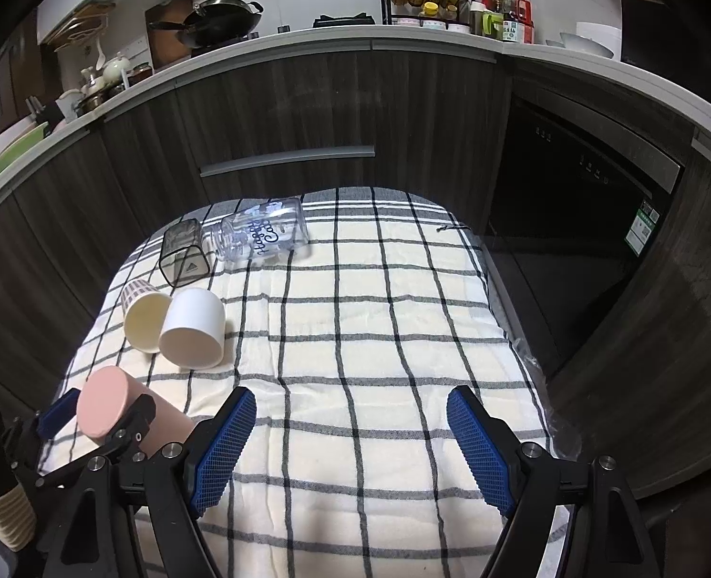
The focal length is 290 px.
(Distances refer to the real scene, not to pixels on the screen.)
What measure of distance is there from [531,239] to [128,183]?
1.382 meters

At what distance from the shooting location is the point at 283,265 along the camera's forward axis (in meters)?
0.377

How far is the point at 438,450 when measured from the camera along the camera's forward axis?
20.5 cm

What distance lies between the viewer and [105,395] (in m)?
0.133

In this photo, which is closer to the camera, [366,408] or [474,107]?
[366,408]

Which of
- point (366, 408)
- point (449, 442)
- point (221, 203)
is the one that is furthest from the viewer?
point (221, 203)

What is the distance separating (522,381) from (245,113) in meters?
0.927

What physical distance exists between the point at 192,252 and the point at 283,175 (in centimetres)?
57.6

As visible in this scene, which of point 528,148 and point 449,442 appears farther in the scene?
point 528,148

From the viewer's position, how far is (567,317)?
52.4 cm

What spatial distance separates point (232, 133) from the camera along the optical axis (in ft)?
2.529

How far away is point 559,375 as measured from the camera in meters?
0.537

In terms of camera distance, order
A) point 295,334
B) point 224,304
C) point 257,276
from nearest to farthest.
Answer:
point 295,334
point 224,304
point 257,276

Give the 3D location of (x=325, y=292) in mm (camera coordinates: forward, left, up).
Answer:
(339, 35, -3)

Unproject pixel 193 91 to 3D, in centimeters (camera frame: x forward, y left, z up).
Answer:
(64.4, 48.1, 61.4)

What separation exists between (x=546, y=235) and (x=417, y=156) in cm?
45.8

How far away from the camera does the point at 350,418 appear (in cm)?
23.1

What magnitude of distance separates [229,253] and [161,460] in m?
0.327

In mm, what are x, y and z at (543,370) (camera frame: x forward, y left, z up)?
(610, -477, -194)

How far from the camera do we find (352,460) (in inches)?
8.06

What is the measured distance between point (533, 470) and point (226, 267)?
40.5 cm

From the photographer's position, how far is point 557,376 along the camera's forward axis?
0.542m

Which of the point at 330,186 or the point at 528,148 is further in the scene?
the point at 330,186
